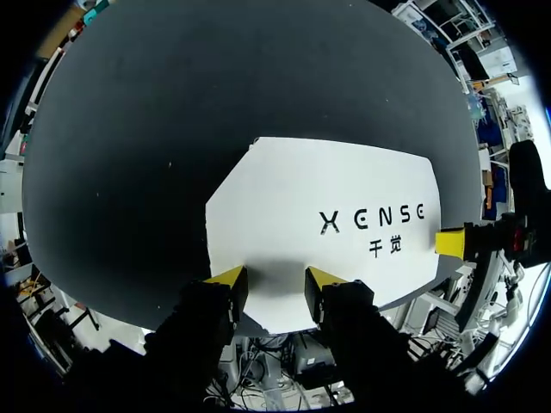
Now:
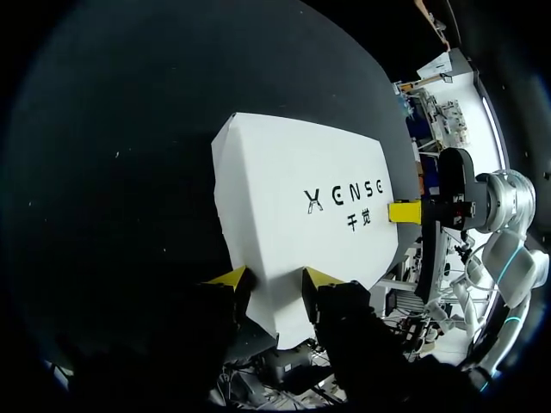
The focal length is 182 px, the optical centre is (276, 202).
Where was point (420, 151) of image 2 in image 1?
[491, 160]
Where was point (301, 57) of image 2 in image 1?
[346, 64]
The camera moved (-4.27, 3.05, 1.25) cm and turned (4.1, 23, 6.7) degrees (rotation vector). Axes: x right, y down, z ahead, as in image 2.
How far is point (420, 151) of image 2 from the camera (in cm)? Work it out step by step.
In image 1: (491, 160)
Lens distortion: too large to triangulate
Estimated depth ≈ 302.8 cm
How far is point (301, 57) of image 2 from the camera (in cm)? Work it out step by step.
In image 1: (346, 64)
Lens distortion: too large to triangulate
Estimated depth ≈ 19.8 cm
